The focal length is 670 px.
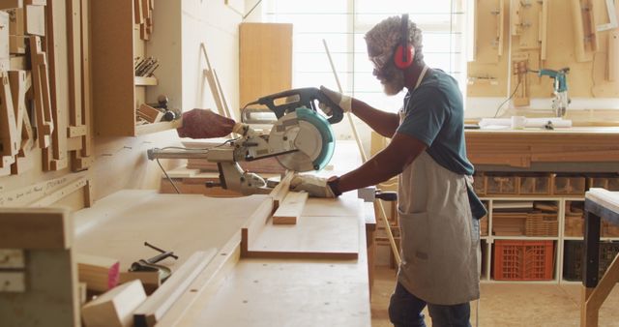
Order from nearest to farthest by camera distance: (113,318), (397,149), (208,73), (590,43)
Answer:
1. (113,318)
2. (397,149)
3. (208,73)
4. (590,43)

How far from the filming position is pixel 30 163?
81.8 inches

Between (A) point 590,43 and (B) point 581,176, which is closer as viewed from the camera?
(B) point 581,176

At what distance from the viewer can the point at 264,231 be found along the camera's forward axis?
2008 millimetres

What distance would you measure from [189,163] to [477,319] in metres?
1.73

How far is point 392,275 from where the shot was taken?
4.83 m

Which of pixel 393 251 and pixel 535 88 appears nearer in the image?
pixel 393 251

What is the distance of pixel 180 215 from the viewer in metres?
2.46

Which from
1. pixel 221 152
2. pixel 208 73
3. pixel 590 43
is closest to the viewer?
pixel 221 152

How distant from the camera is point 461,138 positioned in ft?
7.92

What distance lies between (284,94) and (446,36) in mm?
3524

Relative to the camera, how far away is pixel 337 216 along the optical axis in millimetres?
2240

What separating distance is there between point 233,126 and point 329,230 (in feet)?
3.08

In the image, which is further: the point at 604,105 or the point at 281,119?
the point at 604,105

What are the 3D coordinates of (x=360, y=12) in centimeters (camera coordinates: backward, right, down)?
(-573, 43, -130)

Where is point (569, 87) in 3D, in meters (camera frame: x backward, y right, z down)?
(-5.57, 2.16, -0.63)

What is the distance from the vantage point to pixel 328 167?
3.60 meters

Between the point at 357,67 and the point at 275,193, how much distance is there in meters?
3.50

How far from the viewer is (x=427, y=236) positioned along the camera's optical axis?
2387 mm

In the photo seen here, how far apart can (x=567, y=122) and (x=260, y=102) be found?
3025 millimetres

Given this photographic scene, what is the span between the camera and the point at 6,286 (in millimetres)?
826

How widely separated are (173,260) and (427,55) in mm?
4367

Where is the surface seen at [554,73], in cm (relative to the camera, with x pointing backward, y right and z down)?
(-515, 189, -70)
